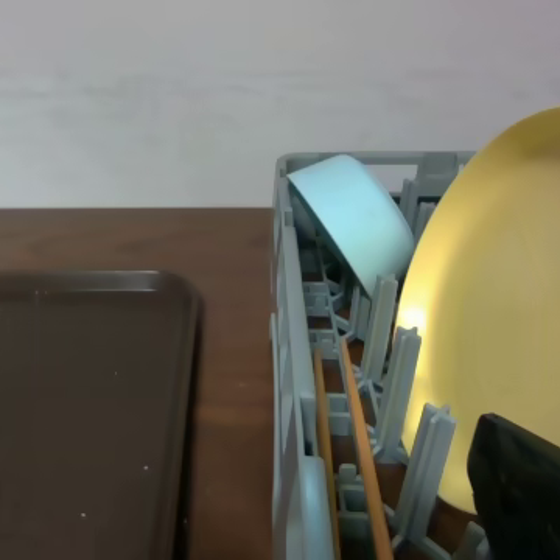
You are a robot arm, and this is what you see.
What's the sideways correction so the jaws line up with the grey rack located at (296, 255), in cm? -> 4.8cm to the right
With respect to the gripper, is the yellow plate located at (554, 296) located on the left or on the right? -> Right
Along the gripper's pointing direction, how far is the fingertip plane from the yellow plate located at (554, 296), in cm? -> 13.2cm
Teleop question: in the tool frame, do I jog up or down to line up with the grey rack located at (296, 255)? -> Down
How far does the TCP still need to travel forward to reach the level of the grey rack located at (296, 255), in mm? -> 199mm
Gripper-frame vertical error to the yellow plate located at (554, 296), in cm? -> 3.1cm down
